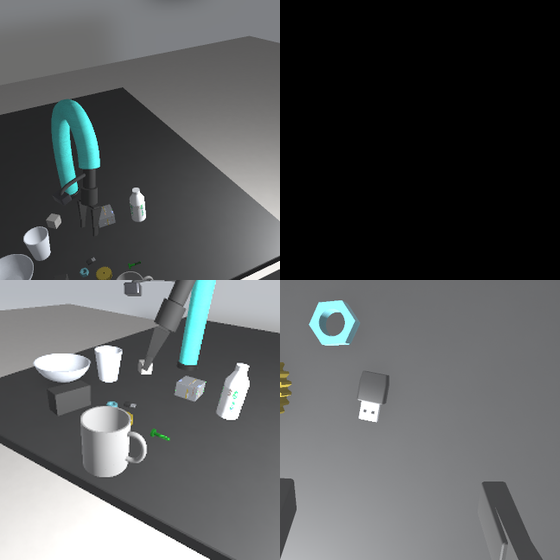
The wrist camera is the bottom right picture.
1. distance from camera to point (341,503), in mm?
283
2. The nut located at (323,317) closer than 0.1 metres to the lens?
No
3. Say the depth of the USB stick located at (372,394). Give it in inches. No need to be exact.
10
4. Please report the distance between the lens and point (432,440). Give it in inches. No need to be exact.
11
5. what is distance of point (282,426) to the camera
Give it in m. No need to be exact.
0.28
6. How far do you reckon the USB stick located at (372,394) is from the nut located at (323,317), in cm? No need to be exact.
6
